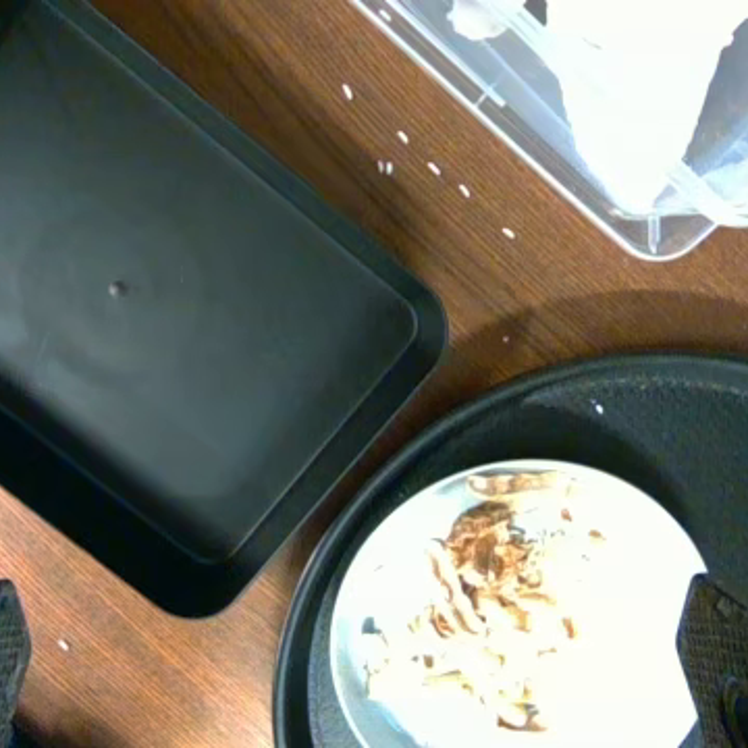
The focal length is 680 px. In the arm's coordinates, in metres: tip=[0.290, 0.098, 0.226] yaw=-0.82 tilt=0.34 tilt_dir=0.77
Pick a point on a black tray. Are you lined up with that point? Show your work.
Black tray: at (17, 229)
Where the gripper would land: (360, 390)
Gap right in the picture ≈ -0.165 m
Gap up in the picture ≈ 0.076 m
Picture right, in the arm's axes = (cos(yaw), sin(yaw)) = (cos(-0.82), sin(-0.82)) = (0.682, -0.731)
Picture up, in the arm's axes = (-sin(yaw), cos(yaw)) = (0.731, 0.682)
Move = gap right * picture right + gap up * picture up = -0.165 * (0.682, -0.731) + 0.076 * (0.731, 0.682) = (-0.057, 0.172) m
Goal = tip + move = (0.290, 0.098) + (-0.057, 0.172) = (0.233, 0.270) m
Length of the move = sqrt((-0.057)^2 + 0.172^2) = 0.181 m
Lined up (within 0.02 m)? 0.181 >= 0.02, so no
